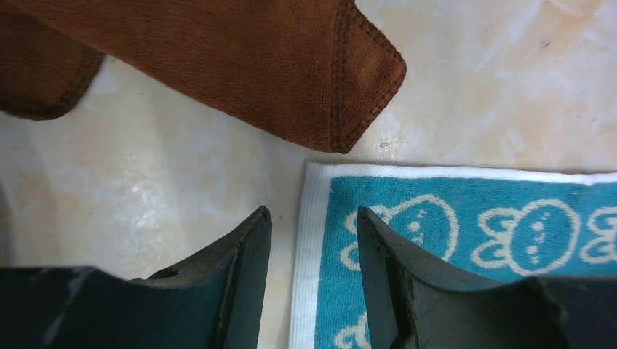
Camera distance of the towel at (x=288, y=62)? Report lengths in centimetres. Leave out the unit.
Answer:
13.8
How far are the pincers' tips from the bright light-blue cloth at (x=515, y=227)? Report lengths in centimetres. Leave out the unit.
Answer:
12.8
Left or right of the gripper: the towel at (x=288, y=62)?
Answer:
left
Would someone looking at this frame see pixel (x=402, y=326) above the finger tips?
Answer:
no
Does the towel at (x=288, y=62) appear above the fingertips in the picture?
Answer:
yes
